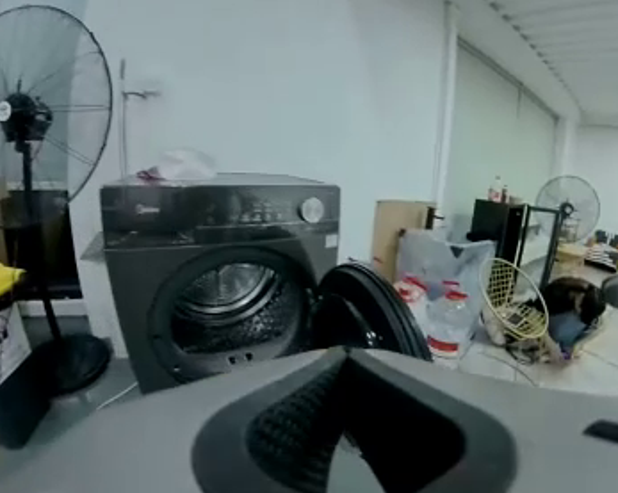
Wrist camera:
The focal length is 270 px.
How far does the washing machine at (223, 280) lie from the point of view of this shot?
1.164 m
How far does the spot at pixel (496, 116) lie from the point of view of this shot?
2.388 m
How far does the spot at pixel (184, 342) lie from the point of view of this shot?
0.796 m
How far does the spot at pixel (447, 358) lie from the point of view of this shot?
1.369 m
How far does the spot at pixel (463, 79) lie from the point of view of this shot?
2.028 m
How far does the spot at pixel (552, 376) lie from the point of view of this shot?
1.356 m
